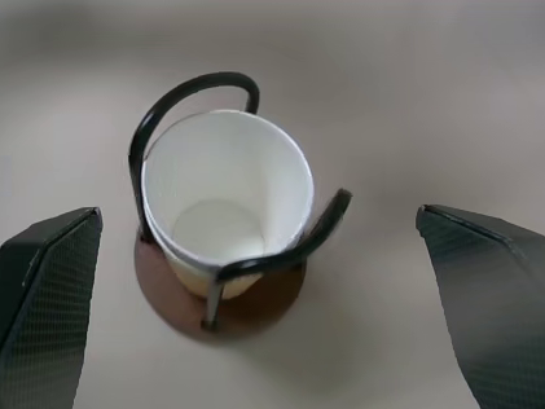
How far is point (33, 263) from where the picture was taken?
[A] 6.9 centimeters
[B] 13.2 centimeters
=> [A]
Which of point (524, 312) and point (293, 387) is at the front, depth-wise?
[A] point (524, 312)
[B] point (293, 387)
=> [A]
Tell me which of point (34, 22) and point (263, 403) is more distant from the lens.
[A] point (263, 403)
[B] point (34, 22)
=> [B]
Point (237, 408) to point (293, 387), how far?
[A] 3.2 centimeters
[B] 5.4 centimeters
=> [A]
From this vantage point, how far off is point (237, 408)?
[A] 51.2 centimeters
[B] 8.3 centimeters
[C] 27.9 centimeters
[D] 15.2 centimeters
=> [C]
